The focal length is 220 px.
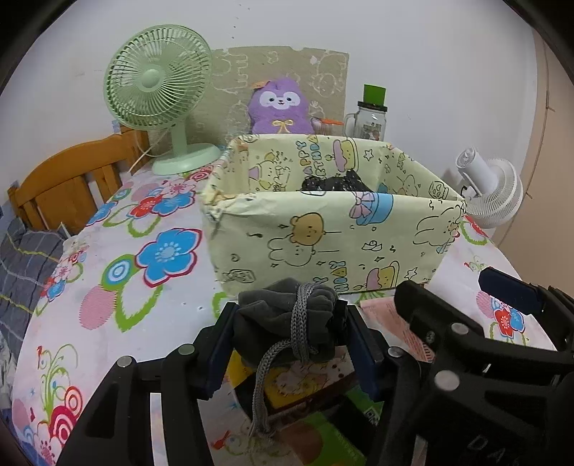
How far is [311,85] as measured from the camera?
0.463 meters

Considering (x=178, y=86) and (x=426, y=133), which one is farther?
(x=426, y=133)

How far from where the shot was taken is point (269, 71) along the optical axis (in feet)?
1.395

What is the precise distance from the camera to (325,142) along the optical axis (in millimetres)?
233

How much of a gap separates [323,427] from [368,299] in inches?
4.47

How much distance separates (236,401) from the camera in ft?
0.392

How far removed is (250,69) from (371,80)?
1.080 feet

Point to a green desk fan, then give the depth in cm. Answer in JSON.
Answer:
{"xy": [158, 93], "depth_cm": 25.6}

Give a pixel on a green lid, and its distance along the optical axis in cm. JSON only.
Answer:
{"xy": [374, 95], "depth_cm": 37.7}

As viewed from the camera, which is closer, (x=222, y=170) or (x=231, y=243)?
(x=231, y=243)

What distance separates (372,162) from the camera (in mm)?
250

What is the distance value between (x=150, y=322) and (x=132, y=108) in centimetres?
36.6

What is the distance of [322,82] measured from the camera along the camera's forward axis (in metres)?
0.458

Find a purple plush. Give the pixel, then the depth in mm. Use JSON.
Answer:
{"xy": [282, 106], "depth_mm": 410}

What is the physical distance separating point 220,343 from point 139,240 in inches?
9.30

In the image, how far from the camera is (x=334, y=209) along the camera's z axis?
0.391 ft

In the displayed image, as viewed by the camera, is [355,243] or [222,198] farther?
[355,243]

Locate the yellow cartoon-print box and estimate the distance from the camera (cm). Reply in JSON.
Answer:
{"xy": [323, 244], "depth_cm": 13.6}

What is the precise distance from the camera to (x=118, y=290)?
0.584ft

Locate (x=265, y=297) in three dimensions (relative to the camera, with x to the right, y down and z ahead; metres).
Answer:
(-0.011, 0.022, 0.102)

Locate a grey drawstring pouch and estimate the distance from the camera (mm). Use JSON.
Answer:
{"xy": [287, 319], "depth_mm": 94}

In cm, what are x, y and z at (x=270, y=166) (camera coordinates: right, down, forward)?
(-2.2, -9.9, 24.6)

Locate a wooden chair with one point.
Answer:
(72, 179)
